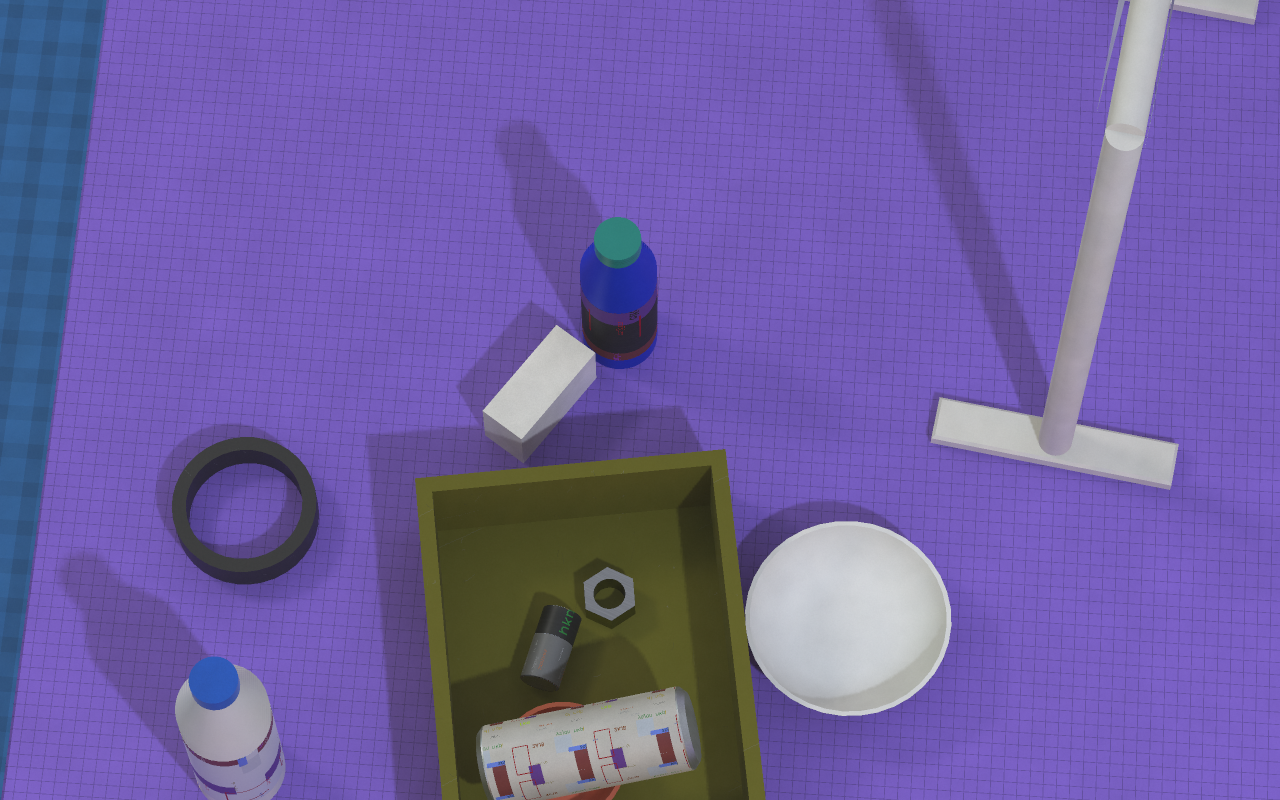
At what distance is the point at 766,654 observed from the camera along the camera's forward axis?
2.76 meters

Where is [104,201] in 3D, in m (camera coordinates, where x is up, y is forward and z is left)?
(0.134, 2.908, 0.363)

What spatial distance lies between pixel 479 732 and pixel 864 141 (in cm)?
51.8

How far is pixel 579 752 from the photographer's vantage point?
8.723ft

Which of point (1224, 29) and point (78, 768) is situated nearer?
point (78, 768)

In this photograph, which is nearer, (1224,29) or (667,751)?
(667,751)

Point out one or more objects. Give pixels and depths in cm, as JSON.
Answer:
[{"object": "block", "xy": [539, 394], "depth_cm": 280.6}, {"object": "nut", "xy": [604, 582], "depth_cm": 278.7}]

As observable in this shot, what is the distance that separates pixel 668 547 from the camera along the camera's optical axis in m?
2.81

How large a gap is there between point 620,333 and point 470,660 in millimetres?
234

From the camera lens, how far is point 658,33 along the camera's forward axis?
2.95 meters

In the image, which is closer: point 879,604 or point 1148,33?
point 1148,33

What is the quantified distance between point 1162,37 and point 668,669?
59.1cm

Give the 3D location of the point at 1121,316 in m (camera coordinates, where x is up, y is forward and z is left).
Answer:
(0.056, 2.872, -0.322)

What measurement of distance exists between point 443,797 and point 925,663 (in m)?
0.33

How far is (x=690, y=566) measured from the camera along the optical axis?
110.34 inches

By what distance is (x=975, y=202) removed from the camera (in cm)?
290.4

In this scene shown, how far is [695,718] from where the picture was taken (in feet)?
8.85

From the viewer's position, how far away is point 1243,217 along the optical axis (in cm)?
289.9
